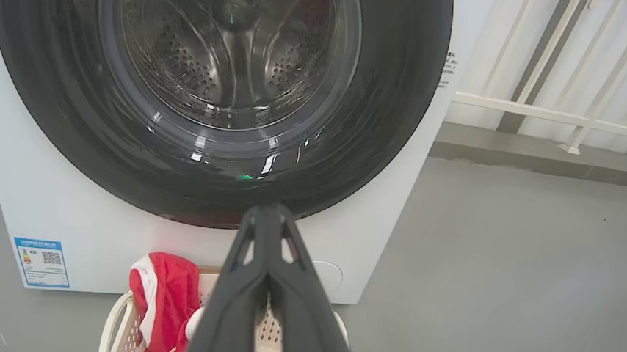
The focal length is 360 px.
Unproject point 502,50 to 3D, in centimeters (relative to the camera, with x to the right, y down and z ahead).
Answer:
(75.1, -49.6, 147.2)

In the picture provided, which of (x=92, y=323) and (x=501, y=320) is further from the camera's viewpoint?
(x=501, y=320)

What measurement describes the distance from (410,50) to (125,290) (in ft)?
1.882

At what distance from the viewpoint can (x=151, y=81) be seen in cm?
44.9

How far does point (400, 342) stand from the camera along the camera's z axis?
0.680 m

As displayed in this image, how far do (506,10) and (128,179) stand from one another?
5.030ft

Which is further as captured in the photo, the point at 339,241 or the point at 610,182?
the point at 610,182

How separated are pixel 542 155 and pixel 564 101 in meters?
0.279

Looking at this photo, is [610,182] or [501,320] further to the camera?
[610,182]

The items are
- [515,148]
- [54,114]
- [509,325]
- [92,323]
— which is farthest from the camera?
[515,148]

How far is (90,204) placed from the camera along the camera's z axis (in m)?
0.482

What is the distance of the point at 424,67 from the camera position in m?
0.421

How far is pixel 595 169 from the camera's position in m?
1.688

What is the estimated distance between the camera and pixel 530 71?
165.2 centimetres

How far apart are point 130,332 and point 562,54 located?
1934 mm

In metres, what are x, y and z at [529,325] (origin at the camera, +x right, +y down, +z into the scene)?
(0.472, 0.328, 0.804)

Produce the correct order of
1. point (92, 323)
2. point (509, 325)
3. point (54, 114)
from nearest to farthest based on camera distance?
point (54, 114) < point (92, 323) < point (509, 325)

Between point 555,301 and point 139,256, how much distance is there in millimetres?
950

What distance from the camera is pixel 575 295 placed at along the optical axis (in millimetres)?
939

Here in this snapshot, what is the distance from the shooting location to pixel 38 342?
50.1 centimetres

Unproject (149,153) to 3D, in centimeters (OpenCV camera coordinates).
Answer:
(-20.9, -2.8, 44.0)

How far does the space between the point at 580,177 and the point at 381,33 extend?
171.6 centimetres

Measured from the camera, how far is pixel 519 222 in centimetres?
119.8
